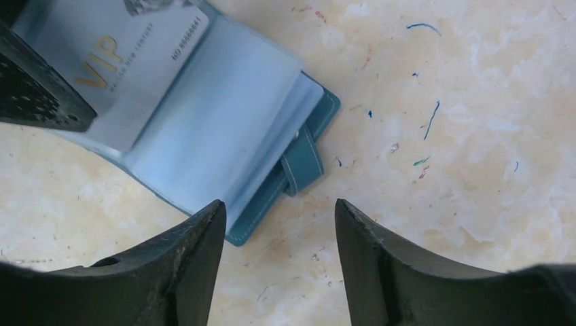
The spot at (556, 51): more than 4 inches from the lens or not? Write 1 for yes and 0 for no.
1
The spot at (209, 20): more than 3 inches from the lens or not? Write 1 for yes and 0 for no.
1
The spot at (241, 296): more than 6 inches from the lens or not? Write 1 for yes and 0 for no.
1
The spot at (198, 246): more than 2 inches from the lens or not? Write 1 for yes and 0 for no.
1
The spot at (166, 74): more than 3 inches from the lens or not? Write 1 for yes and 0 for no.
1
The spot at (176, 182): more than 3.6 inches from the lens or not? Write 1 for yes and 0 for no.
1
